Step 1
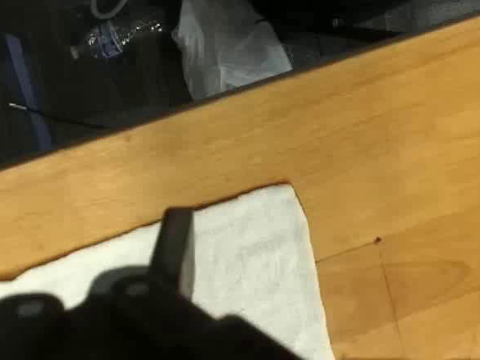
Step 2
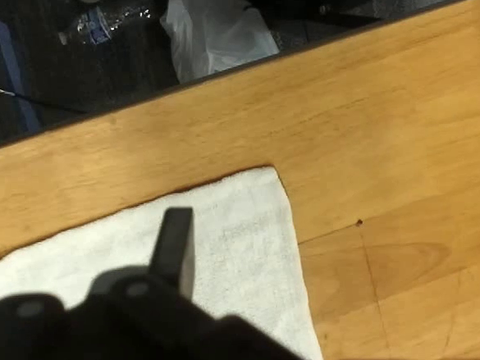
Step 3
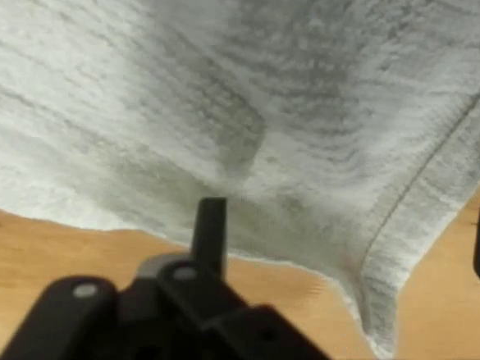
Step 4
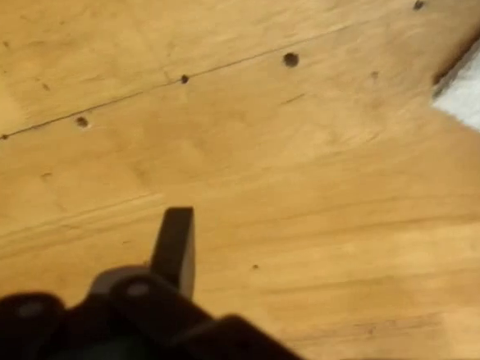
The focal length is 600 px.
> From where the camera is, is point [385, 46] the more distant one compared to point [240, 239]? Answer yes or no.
No
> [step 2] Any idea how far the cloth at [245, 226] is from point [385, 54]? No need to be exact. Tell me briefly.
The Euclidean distance from the cloth at [245, 226] to point [385, 54] measures 162 mm.
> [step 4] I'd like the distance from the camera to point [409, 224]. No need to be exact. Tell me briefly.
From where the picture was taken, point [409, 224] is about 412 mm away.
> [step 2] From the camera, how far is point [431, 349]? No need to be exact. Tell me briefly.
Looking through the camera, point [431, 349] is about 525 mm away.
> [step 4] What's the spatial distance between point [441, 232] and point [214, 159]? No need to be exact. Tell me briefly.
Measured in 3D, the distance from point [441, 232] to point [214, 159] is 163 mm.
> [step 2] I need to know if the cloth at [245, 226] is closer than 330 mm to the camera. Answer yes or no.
No
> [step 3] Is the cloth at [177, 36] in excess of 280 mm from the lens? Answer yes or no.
No
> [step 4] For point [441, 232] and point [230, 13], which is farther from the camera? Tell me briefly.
Between point [441, 232] and point [230, 13], the one lying at greater depth is point [441, 232].
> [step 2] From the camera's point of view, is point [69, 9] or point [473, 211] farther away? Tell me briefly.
Looking at point [473, 211] and point [69, 9], the one further back is point [69, 9].
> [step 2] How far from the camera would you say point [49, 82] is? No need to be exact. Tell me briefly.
Point [49, 82] lies at roughly 1209 mm from the camera.
